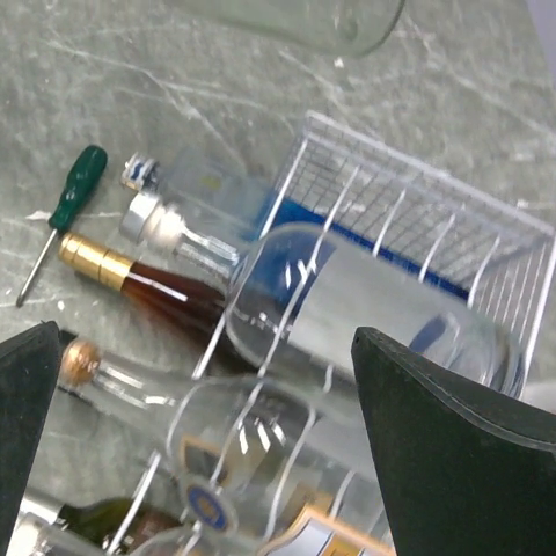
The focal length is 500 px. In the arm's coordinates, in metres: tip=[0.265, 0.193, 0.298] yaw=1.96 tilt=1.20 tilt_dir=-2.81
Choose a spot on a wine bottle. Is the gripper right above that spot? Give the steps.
Wine bottle: pixel (269, 460)
Where the gripper would land: (178, 386)
Offset right in the picture ~ 0.045 m
Offset up in the picture ~ -0.038 m
Picture right, in the arm's axes = (cos(yaw), sin(yaw)) = (cos(1.96), sin(1.96)) = (-0.379, 0.925)
Picture up, in the arm's axes = (-sin(yaw), cos(yaw)) = (-0.925, -0.379)
Move = offset right * picture right + offset up * picture up = 0.045 * (-0.379, 0.925) + (-0.038) * (-0.925, -0.379) = (0.018, 0.056) m
Target = tip + move = (0.265, 0.193) + (0.018, 0.056) = (0.283, 0.249) m
Distance to move = sqrt(0.018**2 + 0.056**2) = 0.059 m
Lined up (within 0.02 m)? 0.059 >= 0.02, so no
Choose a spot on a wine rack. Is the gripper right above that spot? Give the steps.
Wine rack: pixel (467, 240)
Where the gripper would land: (178, 386)
Offset right in the picture ~ 0.241 m
Offset up in the picture ~ 0.132 m
Picture right, in the arm's axes = (cos(yaw), sin(yaw)) = (cos(1.96), sin(1.96)) = (-0.379, 0.925)
Picture up, in the arm's axes = (-sin(yaw), cos(yaw)) = (-0.925, -0.379)
Move = offset right * picture right + offset up * picture up = 0.241 * (-0.379, 0.925) + 0.132 * (-0.925, -0.379) = (-0.213, 0.173) m
Target = tip + move = (0.265, 0.193) + (-0.213, 0.173) = (0.052, 0.366) m
Distance to move = sqrt((-0.213)**2 + 0.173**2) = 0.274 m
Lined up (within 0.02 m)? 0.274 >= 0.02, so no
